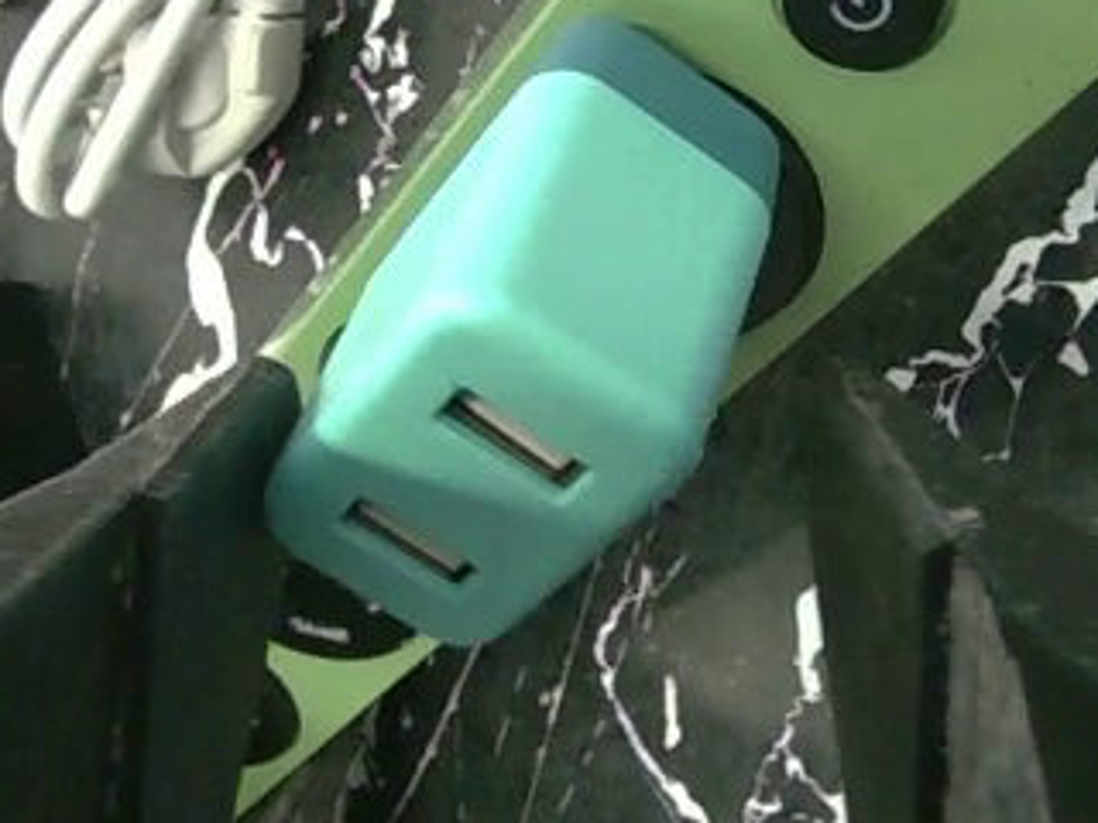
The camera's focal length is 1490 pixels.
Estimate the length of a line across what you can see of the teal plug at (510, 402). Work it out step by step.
Physical span ≈ 5.7 cm
Opposite edges: (370, 603), (729, 91)
Span in the image = sqrt((729 - 370)^2 + (603 - 91)^2) = 625 px
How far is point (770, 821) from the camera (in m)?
0.22
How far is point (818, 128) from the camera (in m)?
0.14
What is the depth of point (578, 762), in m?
0.25
